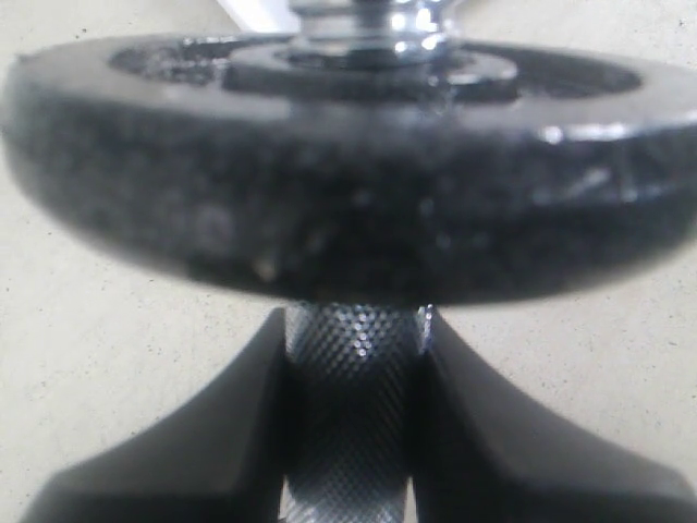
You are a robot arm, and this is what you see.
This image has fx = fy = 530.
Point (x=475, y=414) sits 75 mm from the camera.
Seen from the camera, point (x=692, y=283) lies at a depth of 239 mm.
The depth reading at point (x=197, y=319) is 251 mm.
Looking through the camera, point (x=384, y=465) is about 98 mm away.
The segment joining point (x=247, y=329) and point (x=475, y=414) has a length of 184 mm.
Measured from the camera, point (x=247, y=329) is 247 mm away.
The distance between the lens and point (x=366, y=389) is 96 mm.
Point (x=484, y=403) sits 79 mm from the camera.
